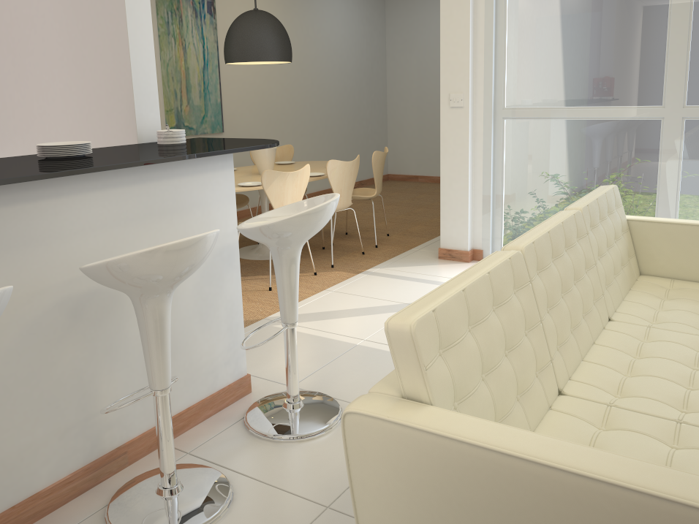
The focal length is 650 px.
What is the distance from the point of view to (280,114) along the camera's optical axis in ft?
26.3

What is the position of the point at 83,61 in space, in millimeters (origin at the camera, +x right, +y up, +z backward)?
(-1388, 1045, -3325)

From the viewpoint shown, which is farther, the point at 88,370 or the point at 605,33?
the point at 605,33

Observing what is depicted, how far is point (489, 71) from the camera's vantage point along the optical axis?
5058mm

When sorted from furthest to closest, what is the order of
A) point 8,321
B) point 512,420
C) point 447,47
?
point 447,47 > point 8,321 > point 512,420

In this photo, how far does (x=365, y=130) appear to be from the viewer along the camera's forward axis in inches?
383

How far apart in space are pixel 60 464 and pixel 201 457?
54 cm

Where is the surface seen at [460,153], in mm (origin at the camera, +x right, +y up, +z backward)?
(908, 893, -5258)

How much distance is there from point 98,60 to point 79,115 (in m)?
0.35

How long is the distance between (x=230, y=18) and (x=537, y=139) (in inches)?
153

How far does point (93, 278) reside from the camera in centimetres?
203

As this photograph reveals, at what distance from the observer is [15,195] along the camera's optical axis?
2104mm

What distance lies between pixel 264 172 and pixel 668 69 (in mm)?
2934

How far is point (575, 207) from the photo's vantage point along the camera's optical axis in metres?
2.79

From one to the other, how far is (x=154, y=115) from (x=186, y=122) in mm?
3545

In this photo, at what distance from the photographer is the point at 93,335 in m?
2.43

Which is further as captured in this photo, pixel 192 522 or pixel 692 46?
pixel 692 46

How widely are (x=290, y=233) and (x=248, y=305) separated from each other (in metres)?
2.07

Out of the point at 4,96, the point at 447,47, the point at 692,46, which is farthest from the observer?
the point at 447,47

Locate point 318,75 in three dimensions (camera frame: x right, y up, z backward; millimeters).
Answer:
(-418, 2507, -8569)

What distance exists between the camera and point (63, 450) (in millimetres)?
2391

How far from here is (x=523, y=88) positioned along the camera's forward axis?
501 centimetres

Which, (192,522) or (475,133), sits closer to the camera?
(192,522)
